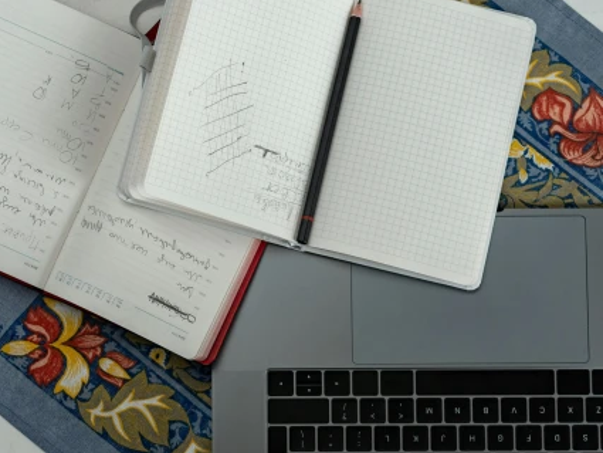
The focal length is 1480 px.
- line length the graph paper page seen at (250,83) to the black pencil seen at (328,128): 6.6 cm
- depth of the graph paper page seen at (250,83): 104.2 cm
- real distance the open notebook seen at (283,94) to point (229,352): 19.1 cm
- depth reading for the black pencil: 105.5 cm
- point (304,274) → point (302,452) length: 12.8 cm
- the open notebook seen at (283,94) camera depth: 104.8 cm
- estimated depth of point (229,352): 107.3 cm
